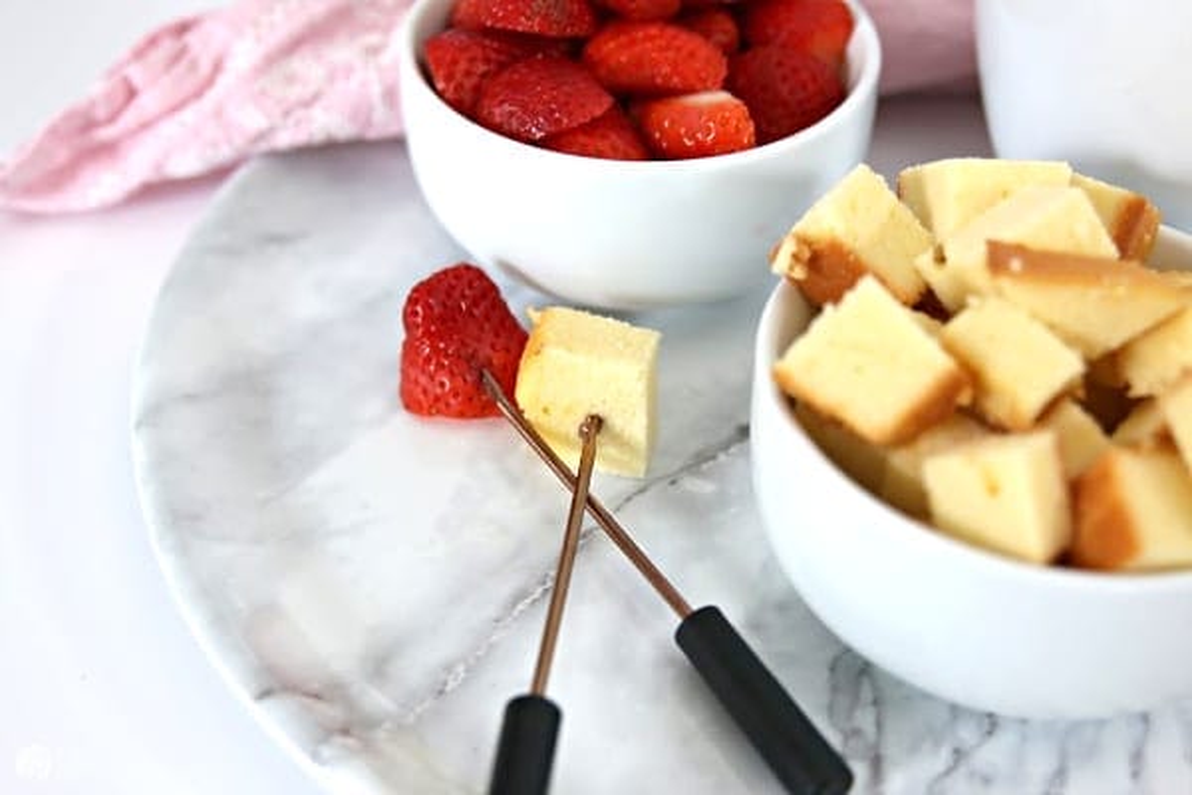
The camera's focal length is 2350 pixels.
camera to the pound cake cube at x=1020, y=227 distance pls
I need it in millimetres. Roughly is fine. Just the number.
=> 405
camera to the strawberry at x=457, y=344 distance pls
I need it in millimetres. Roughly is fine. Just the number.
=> 469
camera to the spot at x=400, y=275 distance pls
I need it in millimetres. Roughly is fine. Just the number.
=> 518
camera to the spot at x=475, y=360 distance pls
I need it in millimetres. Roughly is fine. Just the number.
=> 471
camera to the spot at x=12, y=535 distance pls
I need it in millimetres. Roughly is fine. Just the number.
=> 460
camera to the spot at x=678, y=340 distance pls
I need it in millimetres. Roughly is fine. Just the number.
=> 498
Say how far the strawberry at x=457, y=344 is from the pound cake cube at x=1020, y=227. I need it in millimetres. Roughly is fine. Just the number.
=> 121
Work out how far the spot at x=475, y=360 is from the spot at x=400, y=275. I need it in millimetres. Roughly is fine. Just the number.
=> 54
